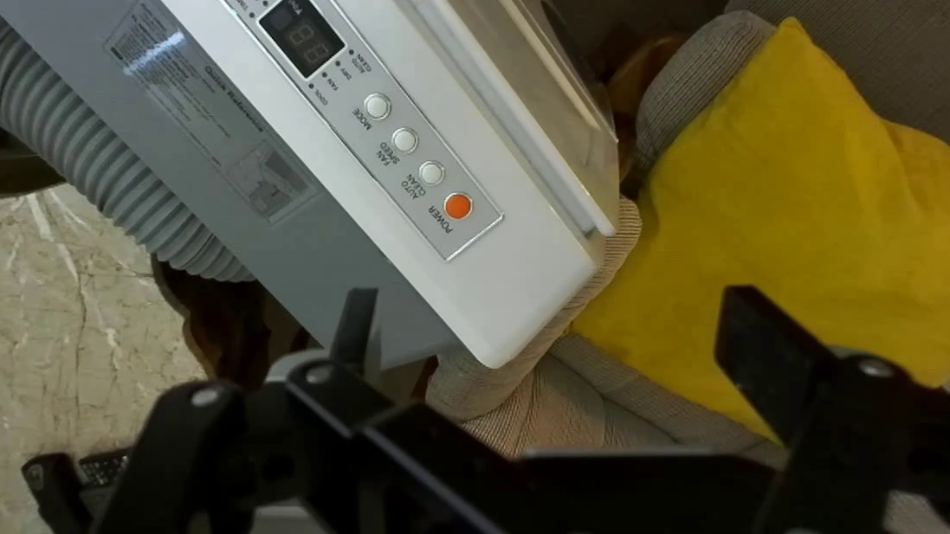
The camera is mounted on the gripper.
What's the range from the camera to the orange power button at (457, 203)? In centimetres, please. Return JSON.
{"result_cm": 39.0}
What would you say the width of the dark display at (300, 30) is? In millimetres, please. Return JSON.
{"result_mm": 40}
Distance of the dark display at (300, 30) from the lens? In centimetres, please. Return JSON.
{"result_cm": 35.5}
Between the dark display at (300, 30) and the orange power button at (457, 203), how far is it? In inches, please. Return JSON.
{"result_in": 5.3}
